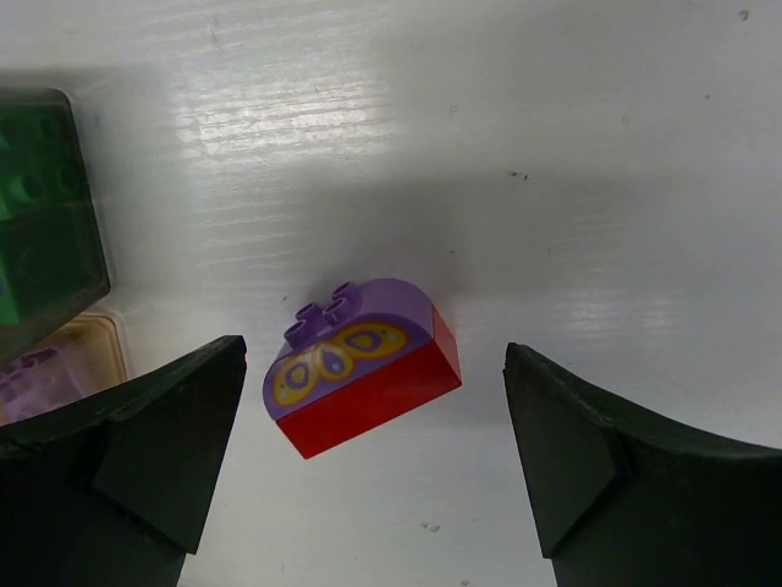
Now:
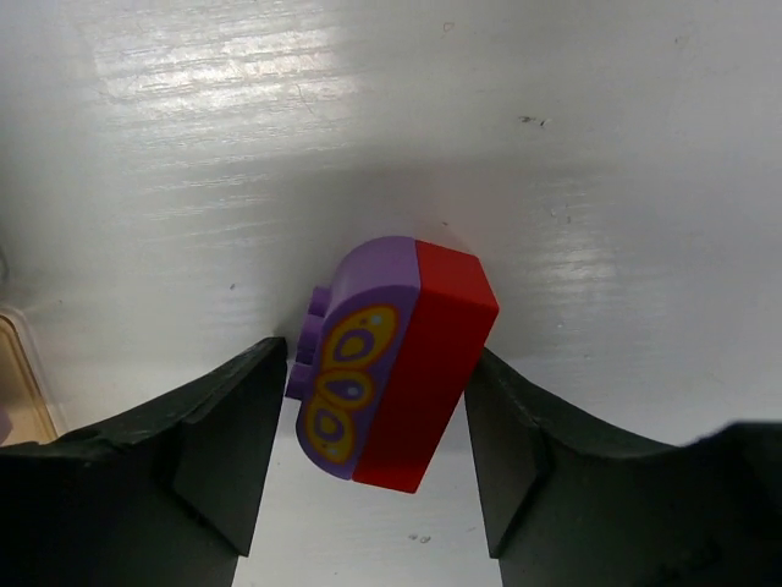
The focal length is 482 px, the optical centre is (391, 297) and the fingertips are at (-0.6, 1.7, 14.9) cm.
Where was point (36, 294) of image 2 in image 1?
[133, 301]
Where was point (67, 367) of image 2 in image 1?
[149, 360]
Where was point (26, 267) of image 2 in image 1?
[129, 280]
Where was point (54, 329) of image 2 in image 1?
[143, 329]
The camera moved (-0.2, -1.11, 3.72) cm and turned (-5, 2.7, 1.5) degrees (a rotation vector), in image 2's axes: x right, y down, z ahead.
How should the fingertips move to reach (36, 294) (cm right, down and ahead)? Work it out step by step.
Same point in image 1: (133, 301)
Lens distortion: small
With the camera's turn undone = (133, 301) rotated by (5, -2.7, -1.5) degrees = (102, 266)
Parallax in x = 102 - 36 = 66 px
Pixels from centre = 102 - 391 = -289 px
Depth = (focal length * move right - pixels from centre * move ahead) / parallax = (482 * (-0.2) - (-289) * 3.72) / 66 = (-96.4 - (-1075.08)) / 66 = 978.68 / 66 = 14.8 cm
Right of the camera = (x - centre x) * depth / focal length = (36 - 391) * 14.8 / 482 = -10.9 cm
Down from the camera = (y - centre y) * depth / focal length = (294 - 297) * 14.8 / 482 = -0.1 cm
From the fingertips = (right, down, depth) - fingertips = (-10.9, -0.1, 14.8) - (-0.6, 1.7, 14.9) = (-10.3, -1.8, -0.1) cm
Between the fingers? no
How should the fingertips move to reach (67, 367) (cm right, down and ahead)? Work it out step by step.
Same point in image 1: (149, 360)
Lens distortion: small
With the camera's turn undone = (149, 360) rotated by (5, -2.7, -1.5) degrees = (123, 325)
Parallax in x = 123 - 67 = 56 px
Pixels from centre = 123 - 391 = -268 px
Depth = (focal length * move right - pixels from centre * move ahead) / parallax = (482 * (-0.2) - (-268) * 3.72) / 56 = (-96.4 - (-996.96)) / 56 = 900.56 / 56 = 16.1 cm
Right of the camera: about -11.0 cm
Down from the camera: about 2.4 cm
From the fingertips = (right, down, depth) - fingertips = (-11.0, 2.4, 16.1) - (-0.6, 1.7, 14.9) = (-10.4, 0.7, 1.2) cm
Between the fingers? no
